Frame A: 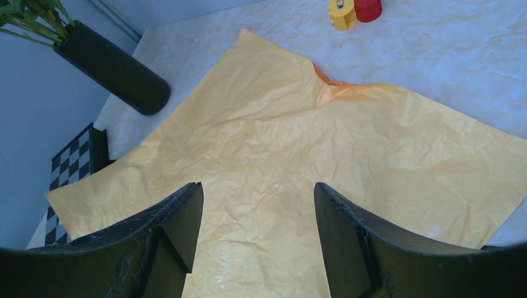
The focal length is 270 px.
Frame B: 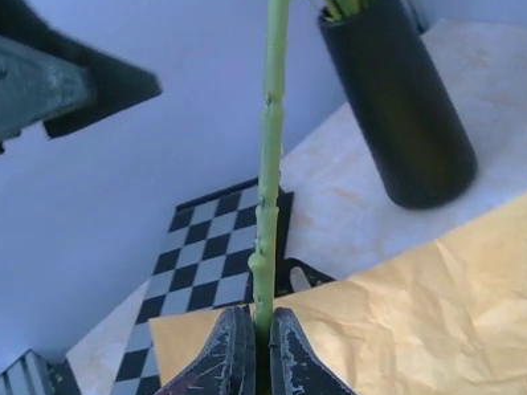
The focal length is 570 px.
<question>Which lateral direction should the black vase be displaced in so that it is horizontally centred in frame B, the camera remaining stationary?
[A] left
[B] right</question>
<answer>[A] left</answer>
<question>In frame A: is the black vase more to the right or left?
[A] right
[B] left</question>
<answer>[B] left</answer>
